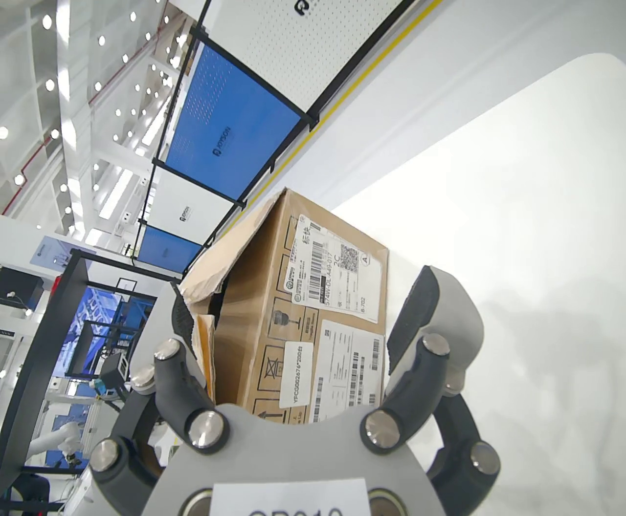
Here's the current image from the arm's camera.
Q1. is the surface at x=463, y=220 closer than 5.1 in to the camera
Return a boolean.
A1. False

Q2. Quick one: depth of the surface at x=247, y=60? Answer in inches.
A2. Somewhere near 70.0 in.

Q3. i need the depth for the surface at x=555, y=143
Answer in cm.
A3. 19.6 cm from the camera.

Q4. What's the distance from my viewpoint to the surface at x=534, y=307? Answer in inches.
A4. Around 7.0 in.

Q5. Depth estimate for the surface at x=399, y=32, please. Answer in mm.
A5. Looks like 1553 mm.

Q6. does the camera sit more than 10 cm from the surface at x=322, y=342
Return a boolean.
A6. True

